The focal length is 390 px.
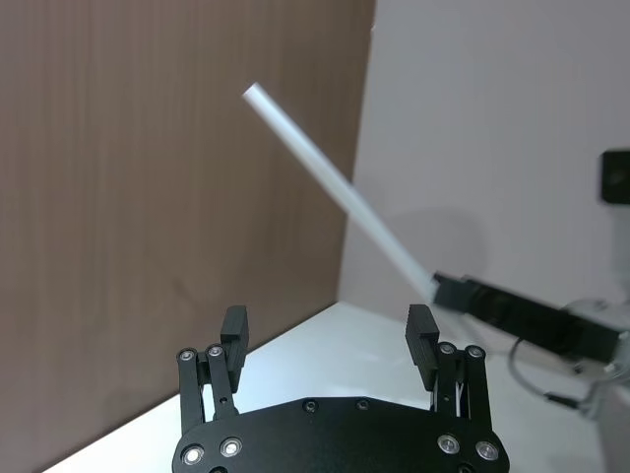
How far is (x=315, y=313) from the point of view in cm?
83.4

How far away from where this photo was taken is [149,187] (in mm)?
417

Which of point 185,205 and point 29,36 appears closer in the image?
point 29,36

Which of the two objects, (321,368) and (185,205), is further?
(321,368)

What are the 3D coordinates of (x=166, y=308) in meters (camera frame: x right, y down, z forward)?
(-0.182, 0.087, 0.478)

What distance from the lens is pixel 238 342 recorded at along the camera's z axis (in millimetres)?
166

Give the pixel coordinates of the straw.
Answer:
(345, 188)

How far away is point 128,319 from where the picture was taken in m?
0.43

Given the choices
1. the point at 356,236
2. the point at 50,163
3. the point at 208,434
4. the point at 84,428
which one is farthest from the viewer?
the point at 356,236

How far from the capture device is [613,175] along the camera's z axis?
26.9cm

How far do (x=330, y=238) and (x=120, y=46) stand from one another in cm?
53.4

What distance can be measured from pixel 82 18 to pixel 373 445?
1.279 ft

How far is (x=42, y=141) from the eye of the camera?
0.32 metres

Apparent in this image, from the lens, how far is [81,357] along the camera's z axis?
39.5cm

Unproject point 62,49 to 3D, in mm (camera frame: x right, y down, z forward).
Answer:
(-209, -157, 318)

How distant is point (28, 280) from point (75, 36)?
0.21 metres

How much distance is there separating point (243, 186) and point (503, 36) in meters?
0.51

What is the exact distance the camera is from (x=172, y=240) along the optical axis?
461 mm
